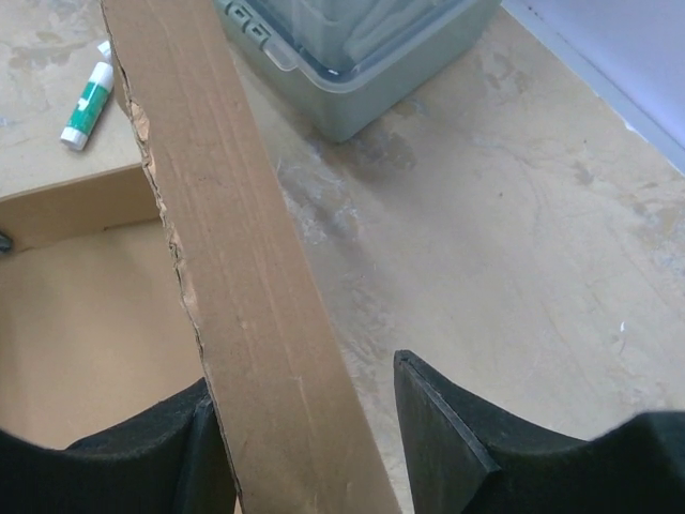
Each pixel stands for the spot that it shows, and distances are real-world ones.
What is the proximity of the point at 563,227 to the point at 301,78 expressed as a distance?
254 millimetres

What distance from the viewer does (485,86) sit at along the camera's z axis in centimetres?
43.9

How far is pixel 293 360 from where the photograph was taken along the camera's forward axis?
4.33 inches

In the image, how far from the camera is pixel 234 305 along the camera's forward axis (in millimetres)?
111

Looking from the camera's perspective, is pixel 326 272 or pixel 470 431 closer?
pixel 470 431

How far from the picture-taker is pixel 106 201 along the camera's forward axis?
0.36m

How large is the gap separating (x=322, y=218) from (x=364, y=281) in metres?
0.07

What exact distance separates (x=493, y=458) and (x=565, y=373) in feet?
1.16

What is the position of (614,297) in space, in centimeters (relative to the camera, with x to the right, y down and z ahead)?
(22.7, 3.3, 39.0)

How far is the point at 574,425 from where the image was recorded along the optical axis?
0.36 metres

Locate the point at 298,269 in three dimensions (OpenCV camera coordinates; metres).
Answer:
(-0.011, 0.003, 0.119)

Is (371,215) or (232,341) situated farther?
(371,215)

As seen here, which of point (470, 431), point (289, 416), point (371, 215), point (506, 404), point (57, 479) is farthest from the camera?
point (371, 215)

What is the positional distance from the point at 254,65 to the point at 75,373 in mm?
314

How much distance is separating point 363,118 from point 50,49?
317 mm

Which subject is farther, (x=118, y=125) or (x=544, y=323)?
(x=118, y=125)

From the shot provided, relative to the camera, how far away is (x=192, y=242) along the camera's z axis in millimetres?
115

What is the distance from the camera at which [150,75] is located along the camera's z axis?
0.13 meters

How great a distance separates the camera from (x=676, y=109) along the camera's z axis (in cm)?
43.3

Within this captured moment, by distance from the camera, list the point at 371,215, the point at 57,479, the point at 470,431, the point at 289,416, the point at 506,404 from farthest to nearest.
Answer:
the point at 371,215, the point at 506,404, the point at 289,416, the point at 470,431, the point at 57,479

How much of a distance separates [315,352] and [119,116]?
1.316 ft

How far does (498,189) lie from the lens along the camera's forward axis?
0.41 metres

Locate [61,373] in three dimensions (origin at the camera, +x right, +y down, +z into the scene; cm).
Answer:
(-22.4, 9.3, 36.0)
